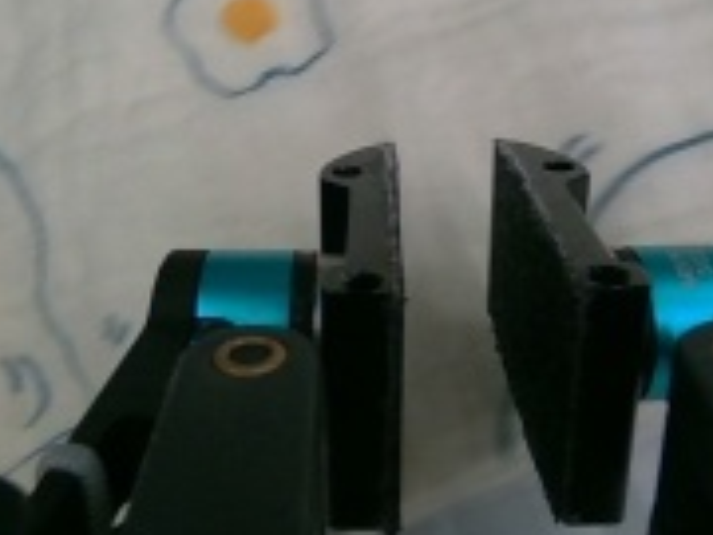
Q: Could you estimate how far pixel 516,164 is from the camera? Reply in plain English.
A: Pixel 516,164 has a depth from the camera of 9.5 centimeters.
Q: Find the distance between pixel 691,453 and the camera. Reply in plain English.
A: Pixel 691,453 has a depth from the camera of 6.8 centimeters.
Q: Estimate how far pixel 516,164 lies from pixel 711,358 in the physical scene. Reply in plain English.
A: In the real scene, pixel 711,358 and pixel 516,164 are separated by 3.4 centimeters, point to point.
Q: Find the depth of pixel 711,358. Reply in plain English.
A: Pixel 711,358 sits 7.0 centimeters from the camera.
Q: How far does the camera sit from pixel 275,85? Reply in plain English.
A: Along the camera's viewing axis, pixel 275,85 is 13.9 centimeters out.
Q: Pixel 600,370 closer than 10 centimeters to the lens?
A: Yes.
